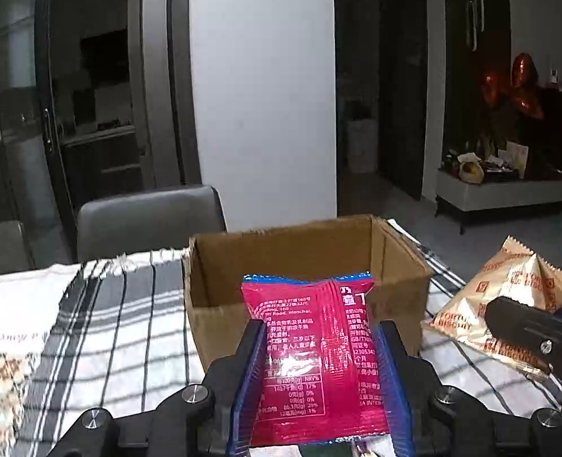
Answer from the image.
From this vantage point, how far off is point (411, 158)? In m, please. Format: JSON
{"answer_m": 2.910}
What's the length of the vector from the pink snack packet at (317, 355) to the open cardboard box at (301, 251)? In m, please. Format: JSON
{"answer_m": 0.327}
Please compute the straight-line distance between point (438, 203) and point (317, 303). In m, please. Format: JSON
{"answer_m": 2.721}
